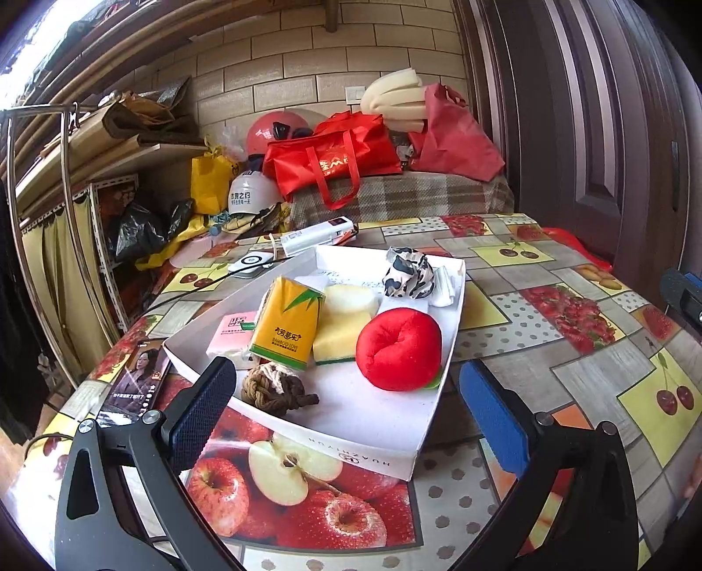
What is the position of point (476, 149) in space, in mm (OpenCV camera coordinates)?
(389, -416, 670)

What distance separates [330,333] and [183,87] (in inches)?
49.01

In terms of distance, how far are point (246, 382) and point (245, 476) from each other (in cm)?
7.7

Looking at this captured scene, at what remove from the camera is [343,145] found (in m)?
0.704

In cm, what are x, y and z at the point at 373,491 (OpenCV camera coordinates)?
(1.6, 12.7, 13.3)

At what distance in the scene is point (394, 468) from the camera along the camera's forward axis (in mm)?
129

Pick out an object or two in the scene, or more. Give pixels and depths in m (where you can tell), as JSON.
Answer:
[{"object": "yellow tissue pack", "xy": [288, 323], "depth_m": 0.220}, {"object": "knotted rope ball", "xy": [274, 390]}, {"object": "white tray", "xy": [373, 422], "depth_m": 0.182}, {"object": "yellow sponge", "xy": [340, 334], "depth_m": 0.236}, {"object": "pink-and-white pack", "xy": [231, 338], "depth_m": 0.239}, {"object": "black-and-white spotted cloth", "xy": [408, 272], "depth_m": 0.294}]

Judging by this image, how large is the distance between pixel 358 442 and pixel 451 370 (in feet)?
0.356

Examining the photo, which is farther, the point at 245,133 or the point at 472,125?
the point at 245,133

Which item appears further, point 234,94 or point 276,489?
point 234,94

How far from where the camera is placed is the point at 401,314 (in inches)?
8.02

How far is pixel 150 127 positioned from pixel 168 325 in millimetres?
781

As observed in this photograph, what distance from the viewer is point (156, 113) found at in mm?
641

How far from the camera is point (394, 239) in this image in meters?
0.570

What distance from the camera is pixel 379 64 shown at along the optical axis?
840 mm

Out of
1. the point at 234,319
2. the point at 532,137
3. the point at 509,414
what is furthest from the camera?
the point at 532,137

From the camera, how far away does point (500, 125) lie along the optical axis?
716 millimetres

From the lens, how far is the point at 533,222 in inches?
22.67
